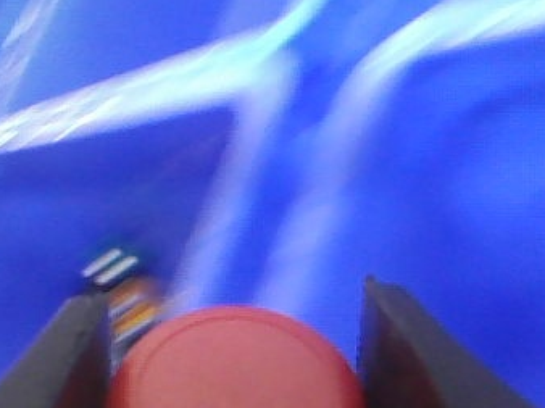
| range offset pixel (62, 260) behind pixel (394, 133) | 16.9 inches. |
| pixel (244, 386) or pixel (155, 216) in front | Pixel (244, 386). |
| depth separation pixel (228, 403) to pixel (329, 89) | 8.1 inches. |
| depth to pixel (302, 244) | 9.4 inches. |
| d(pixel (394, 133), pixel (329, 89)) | 2.7 inches. |
